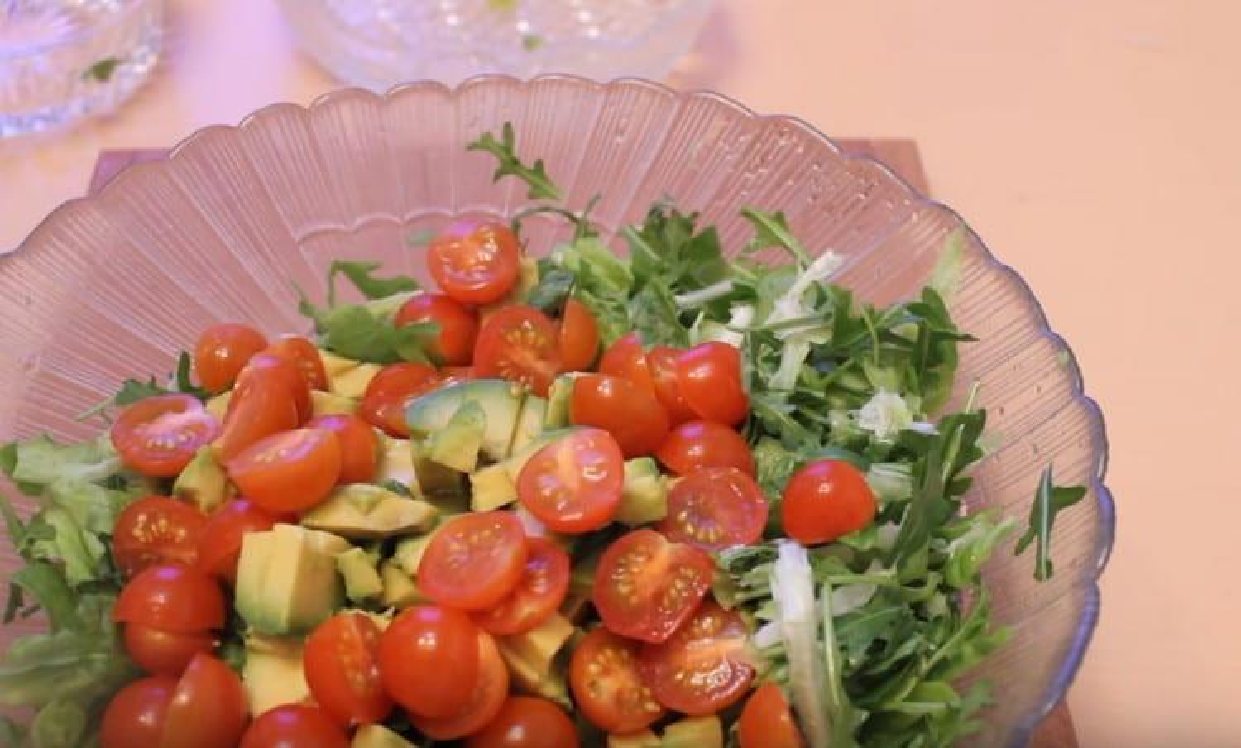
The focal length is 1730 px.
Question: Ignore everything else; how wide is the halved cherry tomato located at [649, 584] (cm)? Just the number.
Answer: 2.4

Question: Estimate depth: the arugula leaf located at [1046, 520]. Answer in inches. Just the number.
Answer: 15.1

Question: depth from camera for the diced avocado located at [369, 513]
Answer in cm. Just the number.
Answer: 39.1

